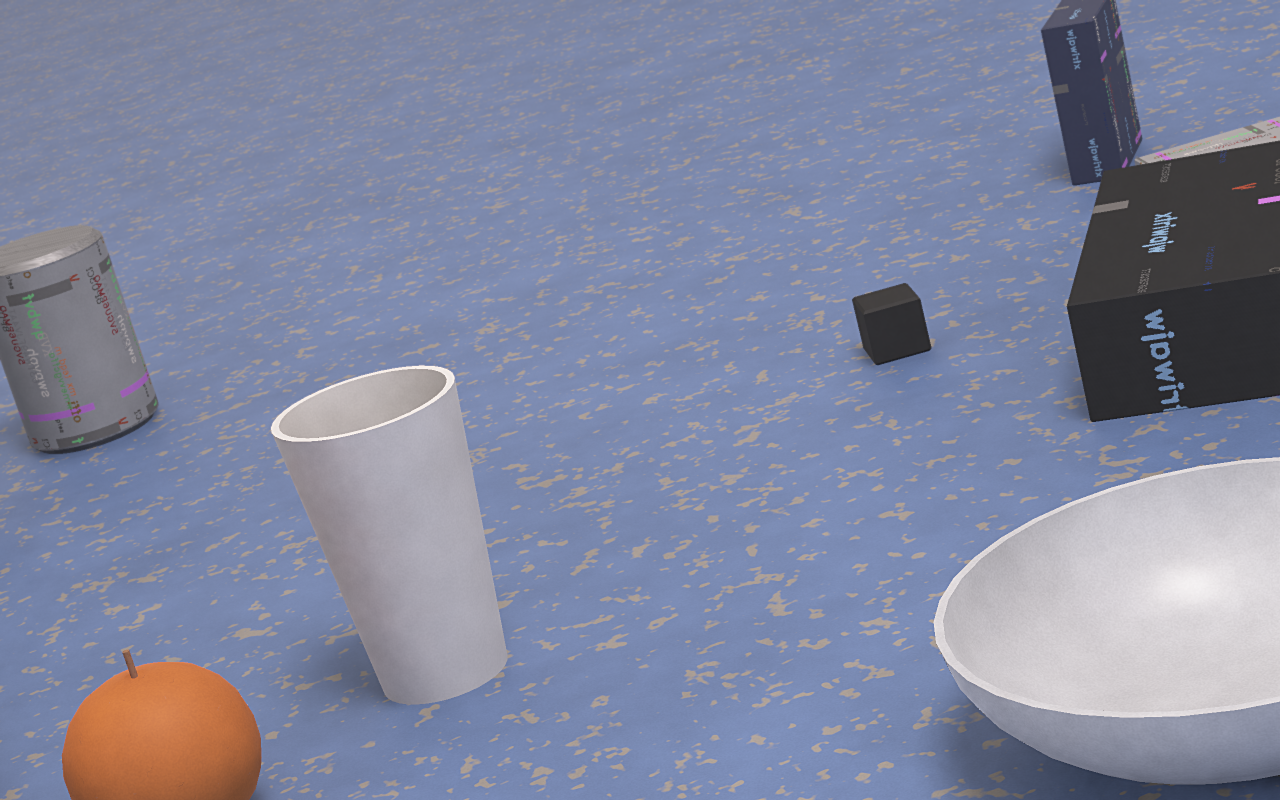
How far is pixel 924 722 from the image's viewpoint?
2.751 feet

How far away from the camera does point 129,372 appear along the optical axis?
1387 millimetres

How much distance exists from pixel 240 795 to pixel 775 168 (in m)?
0.794

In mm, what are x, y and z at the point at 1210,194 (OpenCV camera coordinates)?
(254, -92, 1124)

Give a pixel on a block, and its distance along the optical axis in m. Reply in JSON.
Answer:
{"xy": [891, 323], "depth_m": 1.178}

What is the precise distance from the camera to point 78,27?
3.107 m

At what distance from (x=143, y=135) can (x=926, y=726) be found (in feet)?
5.162

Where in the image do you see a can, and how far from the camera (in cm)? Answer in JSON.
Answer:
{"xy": [70, 342], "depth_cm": 136.2}

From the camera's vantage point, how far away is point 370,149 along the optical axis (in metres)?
1.957

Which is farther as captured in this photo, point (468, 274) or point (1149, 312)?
point (468, 274)

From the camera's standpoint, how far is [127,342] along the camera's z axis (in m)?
1.388

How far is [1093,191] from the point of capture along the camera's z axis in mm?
1362

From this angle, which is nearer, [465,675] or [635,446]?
[465,675]

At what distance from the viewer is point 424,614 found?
93.8cm

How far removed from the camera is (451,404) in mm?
930

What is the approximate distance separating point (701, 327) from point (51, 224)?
0.853 metres

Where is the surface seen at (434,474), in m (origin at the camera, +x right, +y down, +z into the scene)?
(-0.075, 0.027, 0.924)
